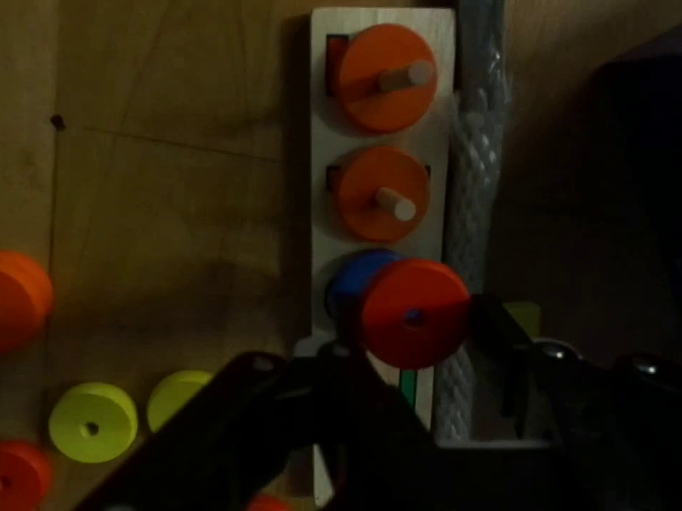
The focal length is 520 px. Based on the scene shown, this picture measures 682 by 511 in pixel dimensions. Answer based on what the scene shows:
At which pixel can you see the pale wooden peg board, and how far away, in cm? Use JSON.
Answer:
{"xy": [324, 138], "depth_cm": 19.5}

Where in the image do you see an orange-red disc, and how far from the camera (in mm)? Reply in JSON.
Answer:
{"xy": [415, 291], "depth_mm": 161}

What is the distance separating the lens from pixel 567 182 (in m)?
0.223

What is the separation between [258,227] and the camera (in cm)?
21.3

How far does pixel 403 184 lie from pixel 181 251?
94mm

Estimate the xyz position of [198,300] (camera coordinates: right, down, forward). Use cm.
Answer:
(-6.0, 1.9, 21.8)

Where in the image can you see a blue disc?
(352, 279)

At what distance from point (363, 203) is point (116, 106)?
0.100 m

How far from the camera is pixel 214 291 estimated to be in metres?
0.218

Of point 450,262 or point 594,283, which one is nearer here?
point 450,262

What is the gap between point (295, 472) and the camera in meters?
0.247

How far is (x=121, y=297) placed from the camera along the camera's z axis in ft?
0.703

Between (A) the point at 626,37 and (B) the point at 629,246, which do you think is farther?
(B) the point at 629,246

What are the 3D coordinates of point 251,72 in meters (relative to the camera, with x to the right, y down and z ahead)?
(-0.034, -0.069, 0.196)

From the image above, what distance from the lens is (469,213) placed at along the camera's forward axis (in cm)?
20.4

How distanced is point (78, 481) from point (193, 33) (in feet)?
0.667

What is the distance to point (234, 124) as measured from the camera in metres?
0.200

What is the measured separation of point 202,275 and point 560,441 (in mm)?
158

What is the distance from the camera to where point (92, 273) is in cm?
21.0

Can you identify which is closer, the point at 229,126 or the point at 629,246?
the point at 229,126
